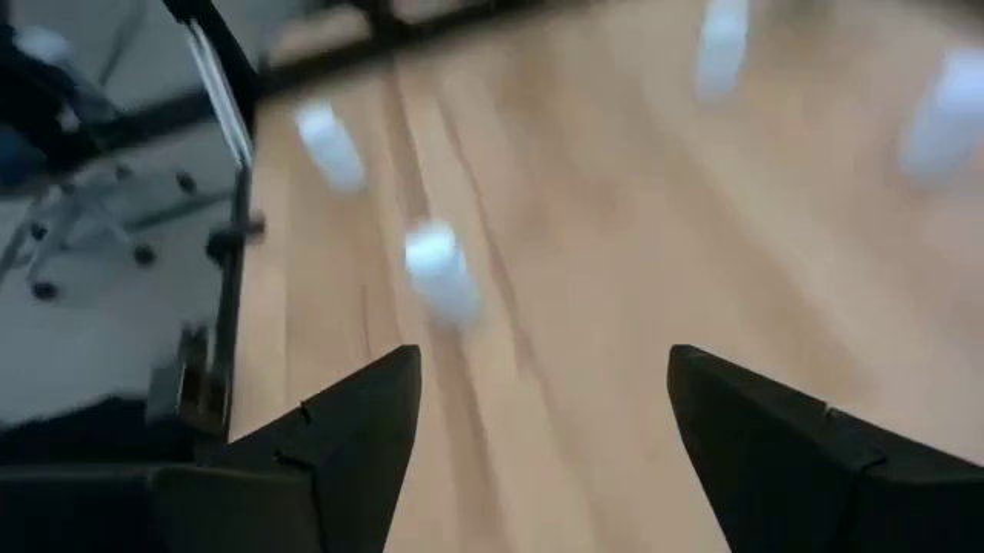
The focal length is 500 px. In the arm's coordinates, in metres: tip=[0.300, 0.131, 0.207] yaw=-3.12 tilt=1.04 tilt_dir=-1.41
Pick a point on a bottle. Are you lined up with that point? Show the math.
Bottle: pixel (326, 139)
Spot straight below the gripper: (601, 543)
Offset right in the picture ≈ -0.201 m
Offset up in the picture ≈ 0.324 m
Picture right, in the arm's axes = (cos(yaw), sin(yaw)) = (cos(-3.12), sin(-3.12)) = (-1.000, -0.022)
Picture up, in the arm's axes = (-sin(yaw), cos(yaw)) = (0.022, -1.000)
Move = offset right · picture right + offset up · picture up = -0.201 · (-1.000, -0.022) + 0.324 · (0.022, -1.000) = (0.208, -0.320) m
New position = tip + move = (0.300, 0.131) + (0.208, -0.320) = (0.508, -0.189) m
Length of the move = √(0.208² + (-0.320)²) = 0.382 m
Lined up (within 0.02 m)? 0.382 ≥ 0.02, so no
